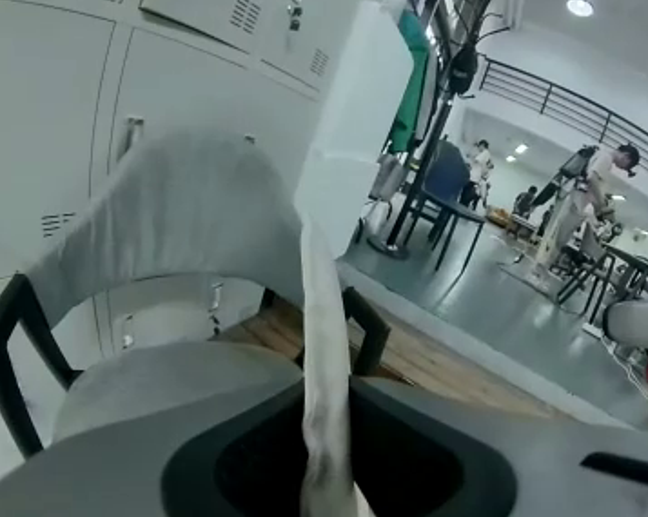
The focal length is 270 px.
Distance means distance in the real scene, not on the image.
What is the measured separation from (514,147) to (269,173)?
21.763 ft

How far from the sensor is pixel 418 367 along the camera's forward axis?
1.036 meters

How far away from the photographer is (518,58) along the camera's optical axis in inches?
169.31

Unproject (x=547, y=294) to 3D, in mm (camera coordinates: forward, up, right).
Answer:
(2352, -395, 2288)

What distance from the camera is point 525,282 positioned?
2.411 meters

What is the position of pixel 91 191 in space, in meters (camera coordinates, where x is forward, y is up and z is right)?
(0.391, 0.114, -0.408)

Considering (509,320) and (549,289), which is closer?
(509,320)

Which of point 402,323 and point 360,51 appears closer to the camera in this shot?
point 360,51

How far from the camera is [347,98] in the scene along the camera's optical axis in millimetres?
786

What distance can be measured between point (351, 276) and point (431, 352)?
0.540m

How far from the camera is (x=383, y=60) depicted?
32.65 inches

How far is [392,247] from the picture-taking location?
1.805 metres

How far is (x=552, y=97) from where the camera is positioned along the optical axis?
4.314m

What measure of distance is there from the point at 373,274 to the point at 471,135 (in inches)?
224.24

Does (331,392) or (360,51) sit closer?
(331,392)

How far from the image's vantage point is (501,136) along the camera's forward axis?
199.32 inches

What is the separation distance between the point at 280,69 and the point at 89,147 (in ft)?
1.528
